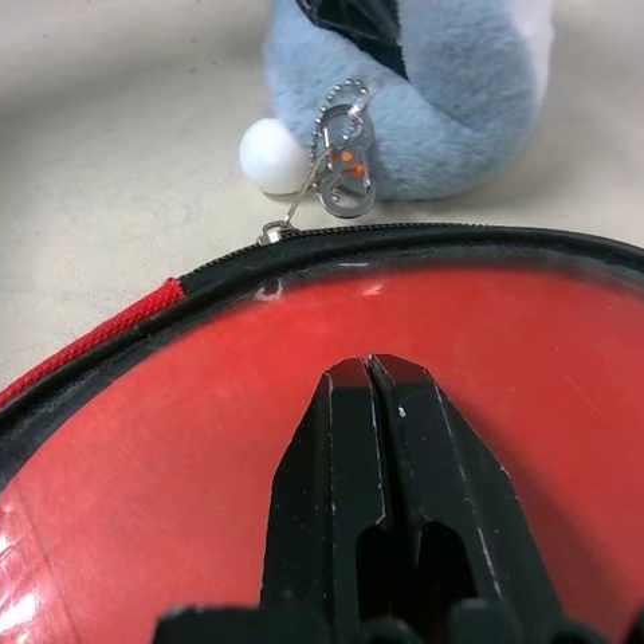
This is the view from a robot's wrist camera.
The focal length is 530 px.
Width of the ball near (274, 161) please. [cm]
About 2.3 cm

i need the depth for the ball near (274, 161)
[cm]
About 14.8 cm

